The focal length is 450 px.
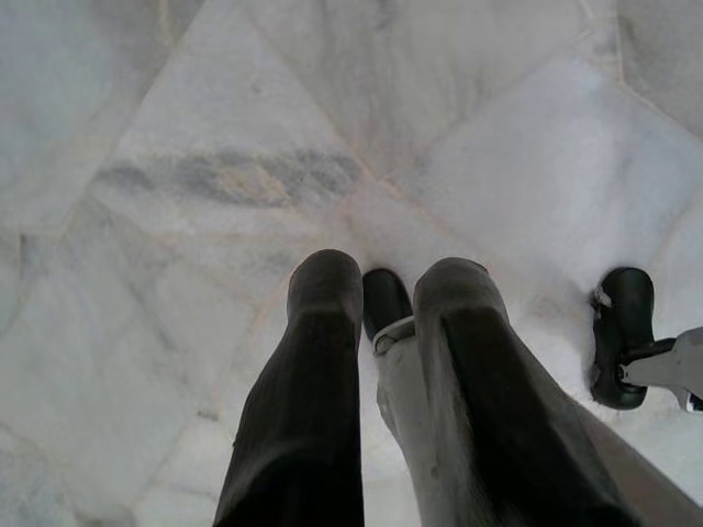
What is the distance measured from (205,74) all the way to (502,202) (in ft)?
1.484

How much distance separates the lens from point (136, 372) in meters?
0.668

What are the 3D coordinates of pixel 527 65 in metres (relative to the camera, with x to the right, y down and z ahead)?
(0.240, -0.265, 0.598)

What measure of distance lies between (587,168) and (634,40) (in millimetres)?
179

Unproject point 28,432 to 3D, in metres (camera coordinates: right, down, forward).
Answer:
(-0.498, 0.265, 0.689)

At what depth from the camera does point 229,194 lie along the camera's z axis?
63.7 centimetres

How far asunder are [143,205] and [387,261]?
14.31 inches

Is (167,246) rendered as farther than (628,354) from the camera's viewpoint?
Yes

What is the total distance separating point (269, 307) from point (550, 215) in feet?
1.356

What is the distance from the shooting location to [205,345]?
2.148ft

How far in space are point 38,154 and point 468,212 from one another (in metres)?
0.633

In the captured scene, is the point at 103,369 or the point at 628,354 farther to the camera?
the point at 103,369

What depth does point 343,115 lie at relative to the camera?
0.618m

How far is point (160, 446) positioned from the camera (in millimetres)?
672

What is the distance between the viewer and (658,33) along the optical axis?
0.587m

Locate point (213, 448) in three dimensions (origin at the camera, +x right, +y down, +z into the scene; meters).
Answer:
(-0.204, 0.281, 0.665)

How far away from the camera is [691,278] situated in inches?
23.70

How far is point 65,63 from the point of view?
64.7 centimetres

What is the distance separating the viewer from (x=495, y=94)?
0.603 meters

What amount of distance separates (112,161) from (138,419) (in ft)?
1.271
